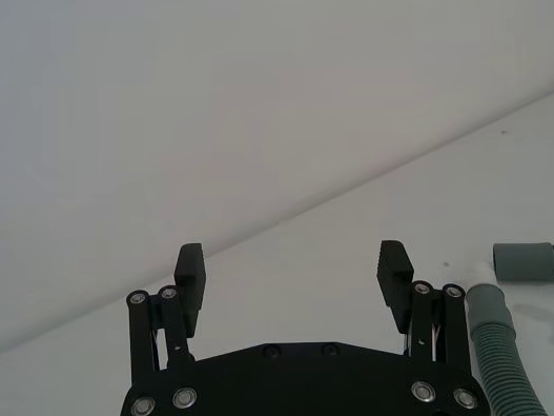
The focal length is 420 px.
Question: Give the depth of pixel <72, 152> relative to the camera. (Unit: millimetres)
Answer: 314

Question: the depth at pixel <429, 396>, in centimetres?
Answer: 9.6

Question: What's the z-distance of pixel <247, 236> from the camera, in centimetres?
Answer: 43.2

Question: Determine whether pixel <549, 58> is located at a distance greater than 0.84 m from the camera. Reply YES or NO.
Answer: NO

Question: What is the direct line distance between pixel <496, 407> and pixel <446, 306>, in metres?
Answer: 0.122

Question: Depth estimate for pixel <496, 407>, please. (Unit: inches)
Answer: 8.3

